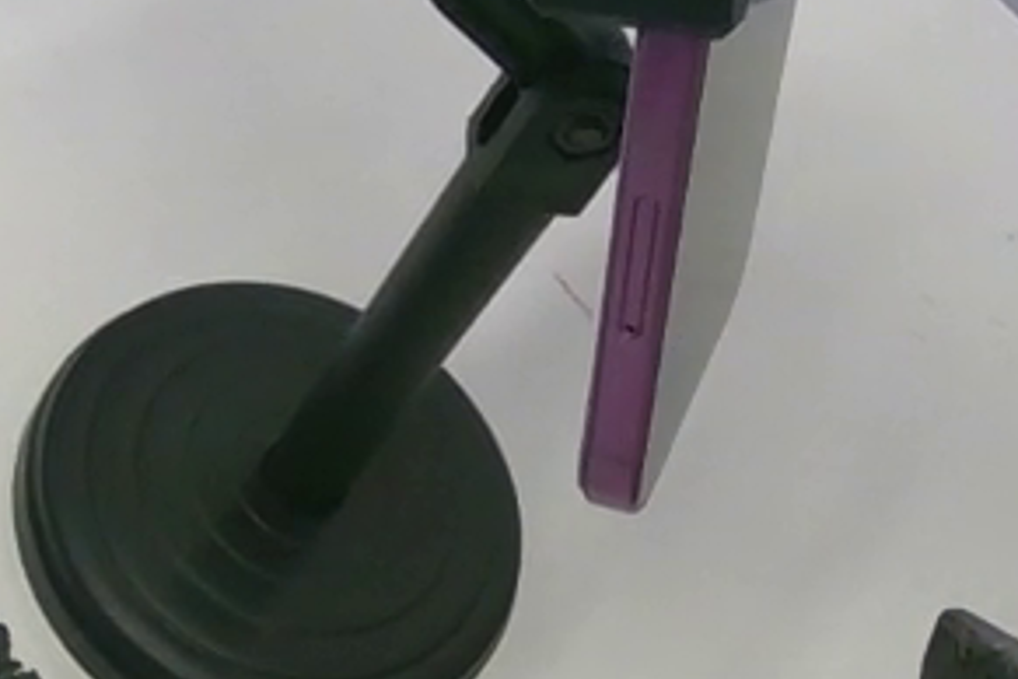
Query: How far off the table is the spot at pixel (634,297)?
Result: Its height is 16.4 cm.
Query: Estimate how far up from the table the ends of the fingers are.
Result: The tips are 16.4 cm up.
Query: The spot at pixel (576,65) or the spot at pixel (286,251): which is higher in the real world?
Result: The spot at pixel (576,65) is higher.
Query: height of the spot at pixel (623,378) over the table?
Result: Its height is 15.5 cm.
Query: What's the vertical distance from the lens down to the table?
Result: It's 28.8 cm up.
